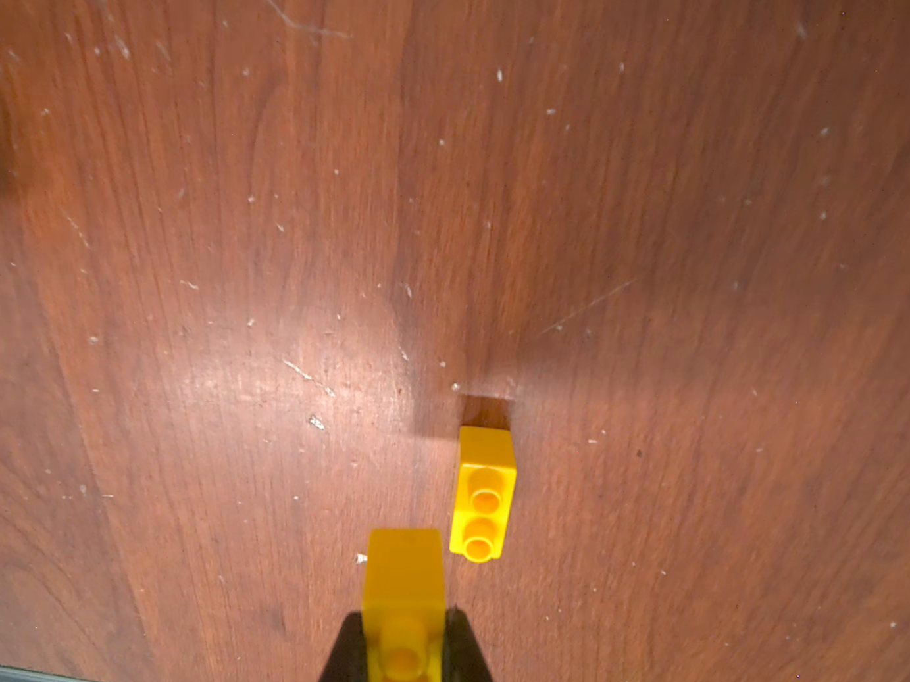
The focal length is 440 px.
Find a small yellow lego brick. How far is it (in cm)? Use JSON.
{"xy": [486, 453], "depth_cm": 12.2}
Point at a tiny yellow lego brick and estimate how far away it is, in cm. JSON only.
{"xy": [403, 598], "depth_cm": 8.7}
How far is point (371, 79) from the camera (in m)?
0.100
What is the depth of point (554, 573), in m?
0.157
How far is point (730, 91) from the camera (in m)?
0.093
